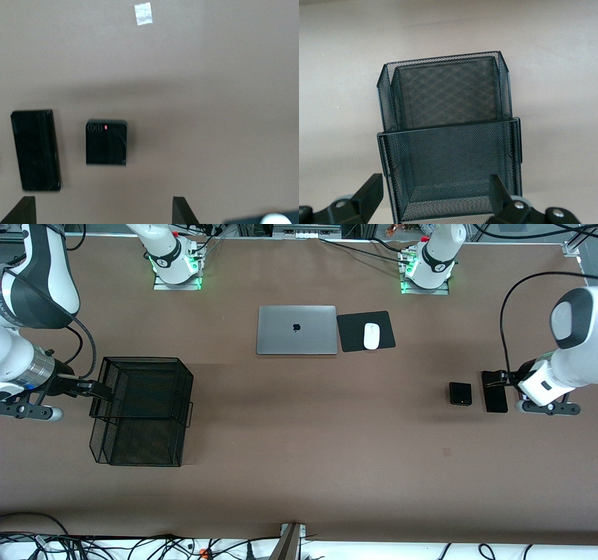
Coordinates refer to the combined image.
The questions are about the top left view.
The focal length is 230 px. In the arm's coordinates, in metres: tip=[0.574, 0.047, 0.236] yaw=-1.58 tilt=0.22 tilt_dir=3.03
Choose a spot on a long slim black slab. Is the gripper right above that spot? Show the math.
Long slim black slab: at (35, 149)
Where the gripper would land: (116, 108)
Gap right in the picture ≈ -0.145 m
Gap up in the picture ≈ -0.070 m
Picture right, in the arm's axes = (cos(yaw), sin(yaw)) = (cos(-1.58), sin(-1.58)) = (-0.009, -1.000)
Picture up, in the arm's axes = (-sin(yaw), cos(yaw)) = (1.000, -0.009)
Move = gap right * picture right + gap up * picture up = -0.145 * (-0.009, -1.000) + (-0.070) * (1.000, -0.009) = (-0.069, 0.146) m
New position = tip + move = (0.574, 0.047) + (-0.069, 0.146) = (0.505, 0.193) m
Distance to move = sqrt((-0.069)^2 + 0.146^2) = 0.161 m
Lined up (within 0.02 m)? 0.161 >= 0.02, so no
